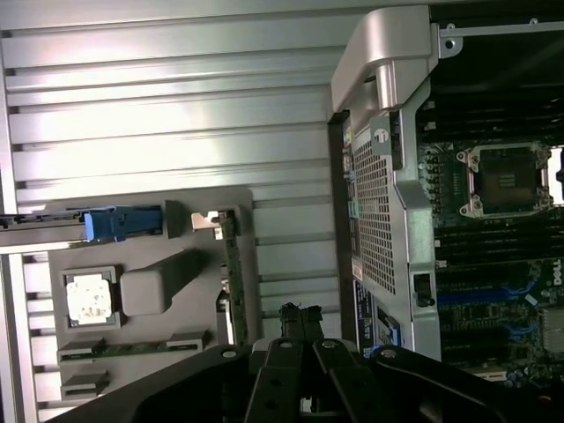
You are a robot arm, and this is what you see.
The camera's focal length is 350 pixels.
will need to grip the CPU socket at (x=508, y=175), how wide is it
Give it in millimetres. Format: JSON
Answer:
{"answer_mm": 82}
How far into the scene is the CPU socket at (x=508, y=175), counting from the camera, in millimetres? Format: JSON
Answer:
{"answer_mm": 353}
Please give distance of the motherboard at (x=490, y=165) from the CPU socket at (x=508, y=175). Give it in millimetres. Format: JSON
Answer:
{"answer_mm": 22}
